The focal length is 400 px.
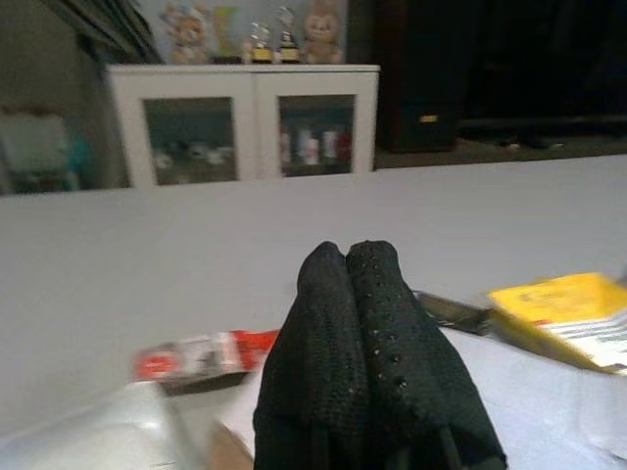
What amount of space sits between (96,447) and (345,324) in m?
0.185

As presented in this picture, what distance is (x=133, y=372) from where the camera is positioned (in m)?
0.272

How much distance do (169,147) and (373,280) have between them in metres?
1.062

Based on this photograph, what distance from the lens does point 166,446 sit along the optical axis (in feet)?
0.629

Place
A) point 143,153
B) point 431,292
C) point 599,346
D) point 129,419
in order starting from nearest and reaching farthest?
point 129,419, point 599,346, point 431,292, point 143,153

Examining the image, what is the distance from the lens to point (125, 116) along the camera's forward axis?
3.167 feet

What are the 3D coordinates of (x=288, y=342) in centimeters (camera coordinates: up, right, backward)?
(-1.8, -0.5, -6.9)

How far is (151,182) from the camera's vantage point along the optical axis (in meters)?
1.057

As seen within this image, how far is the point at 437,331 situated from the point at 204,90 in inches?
40.67

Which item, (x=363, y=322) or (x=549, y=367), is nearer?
(x=363, y=322)

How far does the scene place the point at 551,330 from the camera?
28.5 centimetres

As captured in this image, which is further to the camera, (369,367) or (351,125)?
(351,125)

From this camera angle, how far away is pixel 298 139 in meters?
1.114

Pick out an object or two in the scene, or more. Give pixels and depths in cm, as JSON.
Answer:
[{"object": "white cabinet", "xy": [246, 121], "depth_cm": 104.5}, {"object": "red-and-white wrapper", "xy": [207, 355], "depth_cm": 27.3}]

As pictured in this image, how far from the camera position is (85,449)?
188 millimetres

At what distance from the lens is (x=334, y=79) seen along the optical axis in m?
1.041

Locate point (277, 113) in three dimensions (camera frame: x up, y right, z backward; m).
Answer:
(0.327, -0.101, -1.055)

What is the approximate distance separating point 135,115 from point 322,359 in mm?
1059
